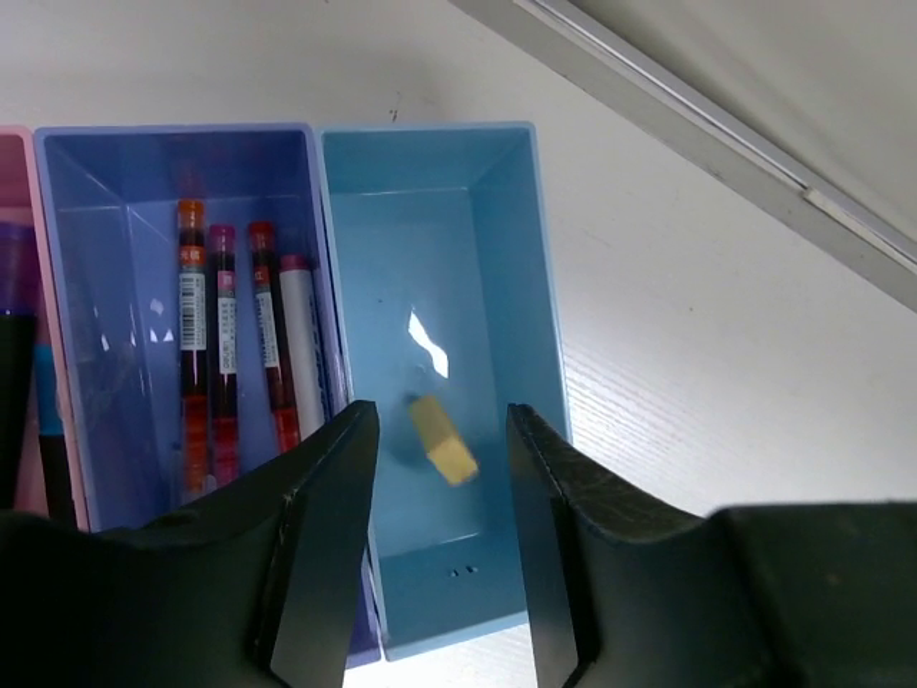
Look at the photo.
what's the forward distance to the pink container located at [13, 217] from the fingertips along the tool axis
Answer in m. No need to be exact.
Roughly 0.09 meters.
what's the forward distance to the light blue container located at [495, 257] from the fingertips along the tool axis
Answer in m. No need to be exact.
Roughly 0.10 meters.
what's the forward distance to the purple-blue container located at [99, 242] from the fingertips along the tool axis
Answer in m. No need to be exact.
Roughly 0.06 meters.
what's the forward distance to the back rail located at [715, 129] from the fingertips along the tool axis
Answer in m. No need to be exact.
Roughly 0.21 meters.
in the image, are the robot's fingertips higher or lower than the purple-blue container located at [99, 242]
Lower.
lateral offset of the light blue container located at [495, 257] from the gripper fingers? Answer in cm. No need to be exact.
Right: 2 centimeters.
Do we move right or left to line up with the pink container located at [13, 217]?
Left.
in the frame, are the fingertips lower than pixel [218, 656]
No.
